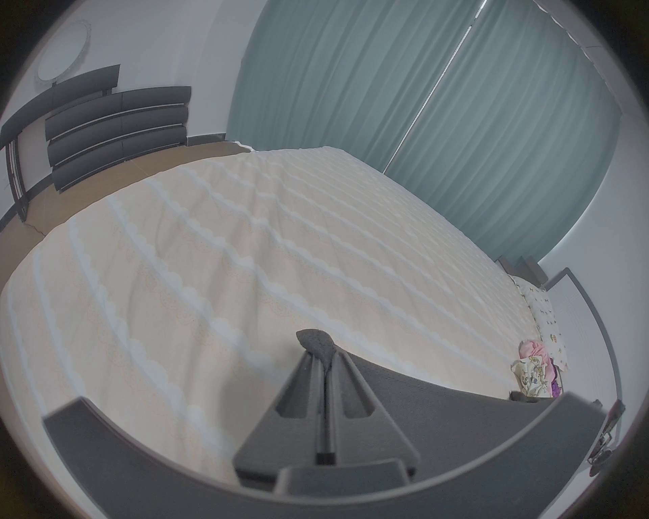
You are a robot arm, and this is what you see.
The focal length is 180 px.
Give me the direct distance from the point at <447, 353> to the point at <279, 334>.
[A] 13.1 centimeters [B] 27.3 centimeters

B

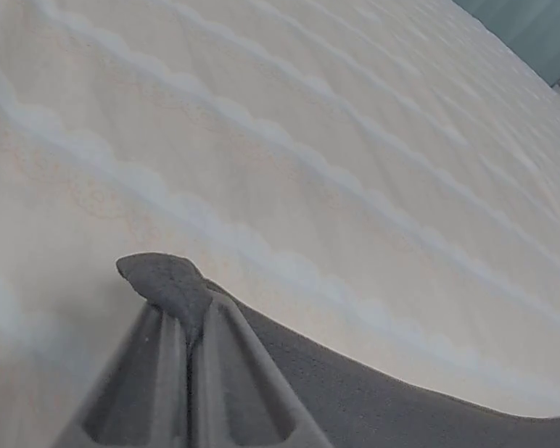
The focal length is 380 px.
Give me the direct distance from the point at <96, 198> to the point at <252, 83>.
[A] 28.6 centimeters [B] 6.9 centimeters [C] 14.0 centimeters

C

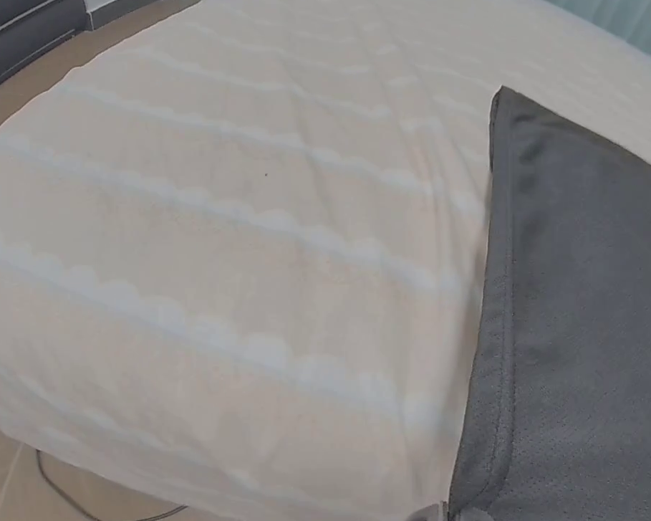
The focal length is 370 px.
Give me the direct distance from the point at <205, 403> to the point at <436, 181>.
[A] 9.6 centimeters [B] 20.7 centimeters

B

